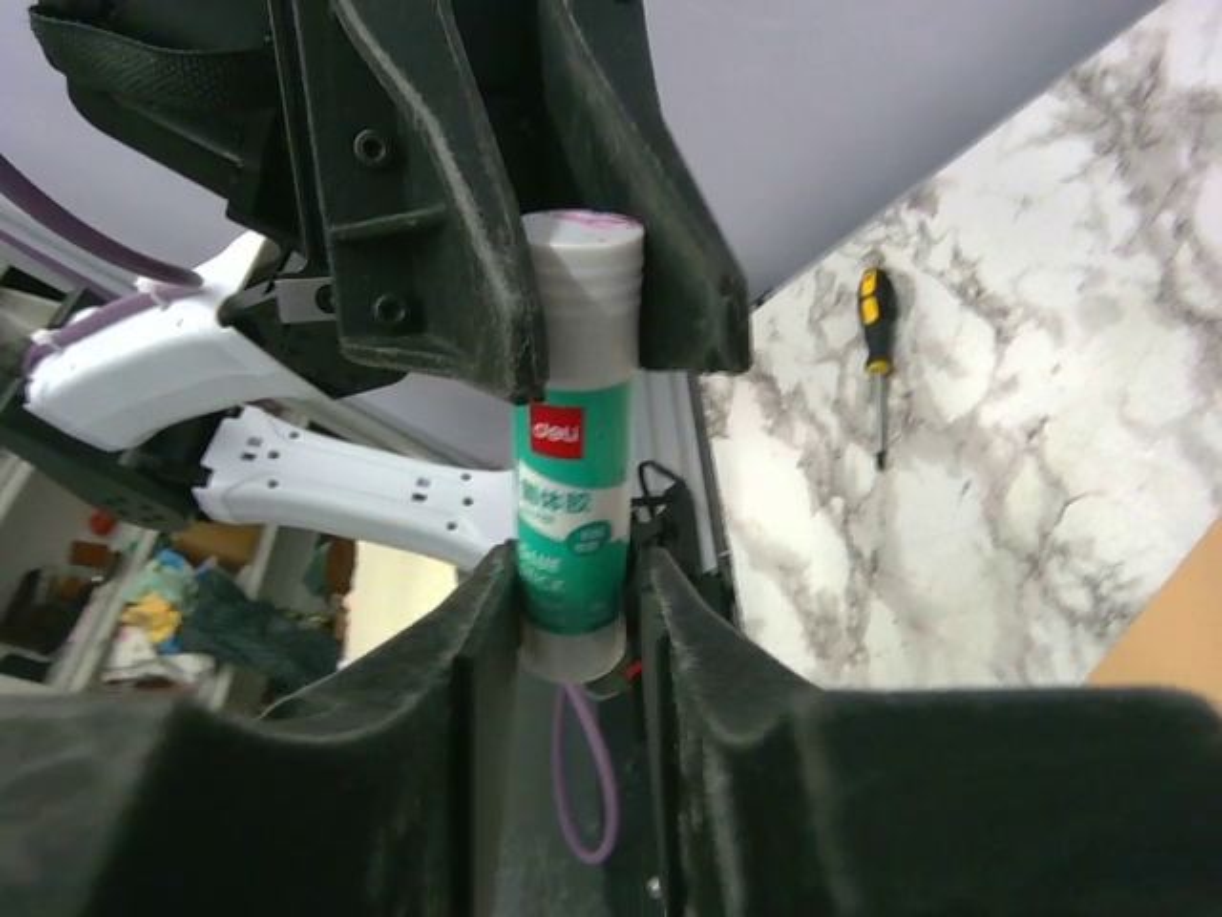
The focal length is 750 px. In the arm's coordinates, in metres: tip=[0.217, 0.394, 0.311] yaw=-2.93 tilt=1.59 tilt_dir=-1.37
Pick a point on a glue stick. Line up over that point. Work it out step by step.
Glue stick: pixel (569, 438)
Going straight down, the gripper lands at: (1091, 847)
Error right in the picture ≈ 0.029 m (measured parallel to the ground, though from here the point appears left of the landing spot)
Error up in the picture ≈ -0.007 m (measured parallel to the ground, though from here the point appears above the landing spot)
Picture right, in the arm's axes = (cos(yaw), sin(yaw)) = (cos(-2.93), sin(-2.93)) = (-0.978, -0.210)
Picture up, in the arm's axes = (-sin(yaw), cos(yaw)) = (0.210, -0.978)
Move = error right · picture right + error up · picture up = 0.029 · (-0.978, -0.210) + (-0.007) · (0.210, -0.978) = (-0.030, 0.001) m
New position = tip + move = (0.217, 0.394) + (-0.030, 0.001) = (0.187, 0.395) m
Distance to move = √((-0.030)² + 0.001²) = 0.030 m
Lined up before the move (within 0.02 m)? 0.030 ≥ 0.02, so no
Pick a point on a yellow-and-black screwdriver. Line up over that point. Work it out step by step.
Yellow-and-black screwdriver: pixel (875, 295)
Going straight down, the gripper lands at: (1091, 847)
Error right in the picture ≈ 0.005 m (measured parallel to the ground, though from here the point appears left of the landing spot)
Error up in the picture ≈ 0.349 m
Picture right, in the arm's axes = (cos(yaw), sin(yaw)) = (cos(-2.93), sin(-2.93)) = (-0.978, -0.210)
Picture up, in the arm's axes = (-sin(yaw), cos(yaw)) = (0.210, -0.978)
Move = error right · picture right + error up · picture up = 0.005 · (-0.978, -0.210) + 0.349 · (0.210, -0.978) = (0.068, -0.342) m
New position = tip + move = (0.217, 0.394) + (0.068, -0.342) = (0.285, 0.052) m
Distance to move = √(0.068² + (-0.342)²) = 0.349 m
Lined up before the move (within 0.02 m)? 0.349 ≥ 0.02, so no
